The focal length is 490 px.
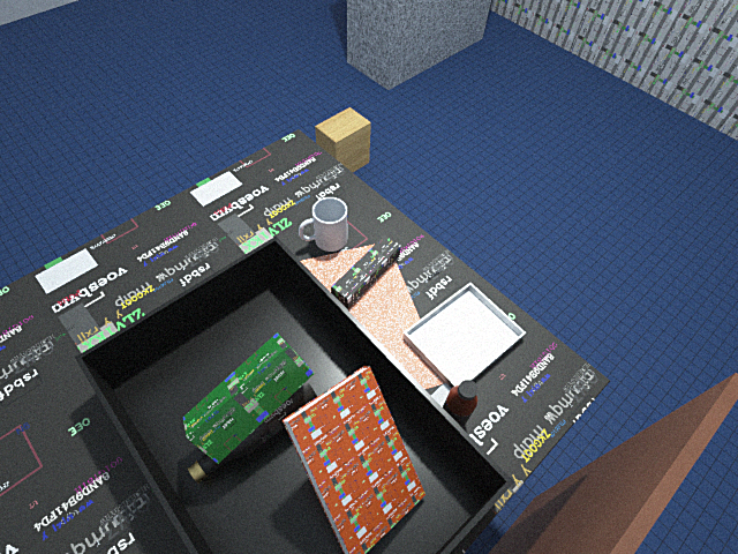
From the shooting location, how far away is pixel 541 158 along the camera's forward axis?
2418 millimetres

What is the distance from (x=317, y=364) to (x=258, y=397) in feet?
0.637

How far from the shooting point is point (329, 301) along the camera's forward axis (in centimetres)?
90.1

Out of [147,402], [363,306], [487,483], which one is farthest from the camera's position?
[363,306]

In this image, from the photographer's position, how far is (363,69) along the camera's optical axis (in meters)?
2.745

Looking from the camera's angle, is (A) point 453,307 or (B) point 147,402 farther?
(A) point 453,307

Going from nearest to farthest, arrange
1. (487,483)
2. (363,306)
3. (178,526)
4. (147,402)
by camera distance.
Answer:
(178,526), (487,483), (147,402), (363,306)

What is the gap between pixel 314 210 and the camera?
3.420 feet

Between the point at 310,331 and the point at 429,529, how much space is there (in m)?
0.410

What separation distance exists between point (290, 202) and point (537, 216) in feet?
4.604

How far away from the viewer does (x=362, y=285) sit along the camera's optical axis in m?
1.002

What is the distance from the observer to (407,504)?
2.538 ft

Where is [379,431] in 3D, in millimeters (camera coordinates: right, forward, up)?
(17, 766, -241)

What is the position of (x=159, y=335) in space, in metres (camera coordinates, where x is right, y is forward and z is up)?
(-0.386, 0.903, -0.107)

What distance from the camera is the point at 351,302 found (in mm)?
1003

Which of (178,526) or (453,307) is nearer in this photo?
(178,526)

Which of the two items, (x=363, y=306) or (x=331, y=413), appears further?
(x=363, y=306)

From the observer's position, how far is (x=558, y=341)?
0.985 meters

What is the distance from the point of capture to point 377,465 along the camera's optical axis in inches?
29.65

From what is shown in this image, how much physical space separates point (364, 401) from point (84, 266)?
0.704 m

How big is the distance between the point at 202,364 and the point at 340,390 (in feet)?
1.096

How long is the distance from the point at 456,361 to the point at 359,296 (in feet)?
0.778

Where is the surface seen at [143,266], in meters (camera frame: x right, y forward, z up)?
(-0.486, 1.055, 0.024)
